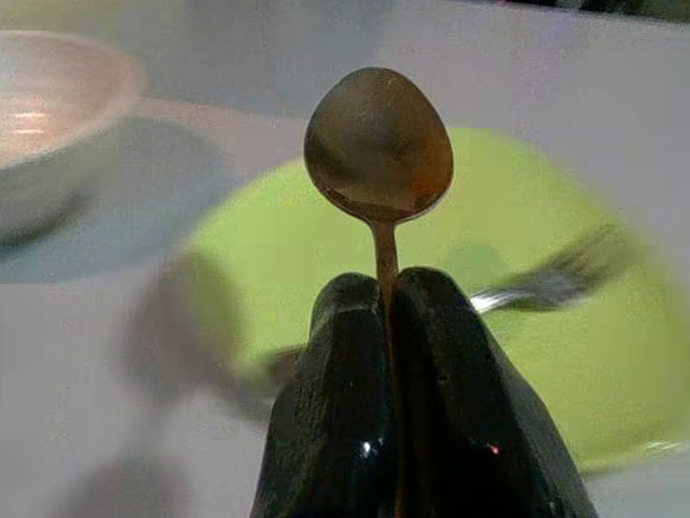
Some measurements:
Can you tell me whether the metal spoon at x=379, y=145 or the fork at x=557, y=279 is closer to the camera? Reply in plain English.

Between the metal spoon at x=379, y=145 and the fork at x=557, y=279, the lens is nearest to the metal spoon.

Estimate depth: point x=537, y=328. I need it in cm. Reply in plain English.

Point x=537, y=328 is at a depth of 20 cm.

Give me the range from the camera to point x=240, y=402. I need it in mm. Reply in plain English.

Along the camera's viewing axis, point x=240, y=402 is 177 mm out.

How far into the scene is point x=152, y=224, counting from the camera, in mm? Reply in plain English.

The depth of point x=152, y=224 is 250 mm.

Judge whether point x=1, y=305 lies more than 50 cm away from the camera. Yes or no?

no

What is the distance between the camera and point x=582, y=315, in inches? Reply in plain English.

In this image, the depth of point x=582, y=315 is roughly 8 in.

